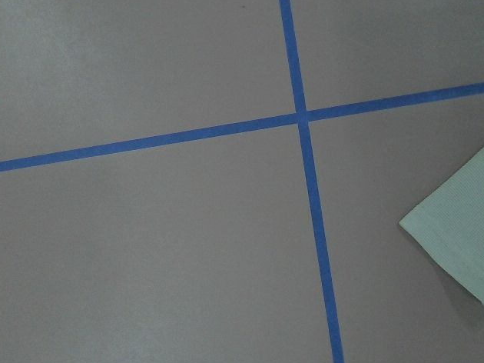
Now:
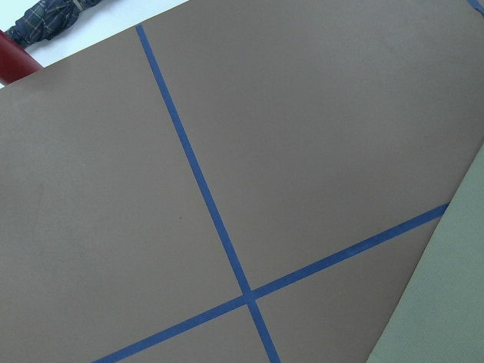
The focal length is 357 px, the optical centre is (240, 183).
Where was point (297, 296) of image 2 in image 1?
[356, 130]
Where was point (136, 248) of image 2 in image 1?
[182, 31]
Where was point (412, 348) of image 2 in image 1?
[462, 211]
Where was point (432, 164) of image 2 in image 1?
out of view
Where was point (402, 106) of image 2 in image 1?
out of view
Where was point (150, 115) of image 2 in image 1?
out of view
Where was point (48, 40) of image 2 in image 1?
out of view
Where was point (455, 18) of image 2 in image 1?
out of view
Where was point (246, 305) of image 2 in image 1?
[296, 124]
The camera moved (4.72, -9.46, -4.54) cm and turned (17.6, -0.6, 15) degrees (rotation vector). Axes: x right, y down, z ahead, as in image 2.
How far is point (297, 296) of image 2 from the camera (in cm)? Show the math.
In image 1: (356, 130)
Lens distortion: small
With the camera's turn undone = (356, 130) rotated by (-17.6, 0.6, -15) degrees = (356, 211)
Disparity in y = 211 - 296 = -85 px
Pixels from centre = 211 - 183 = 28 px
Depth = (focal length * move down - pixels from centre * move ahead) / disparity = (357 * (-9.46) - 28 * (-4.54)) / (-85) = (-3377.22 - (-127.12)) / (-85) = -3250.1 / (-85) = 38.2 cm
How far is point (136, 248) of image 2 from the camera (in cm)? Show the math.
In image 1: (182, 31)
Lens distortion: small
With the camera's turn undone = (182, 31) rotated by (-17.6, 0.6, -15) degrees = (169, 166)
Disparity in y = 166 - 248 = -82 px
Pixels from centre = 166 - 183 = -17 px
Depth = (focal length * move down - pixels from centre * move ahead) / disparity = (357 * (-9.46) - (-17) * (-4.54)) / (-82) = (-3377.22 - 77.18) / (-82) = -3454.4 / (-82) = 42.1 cm
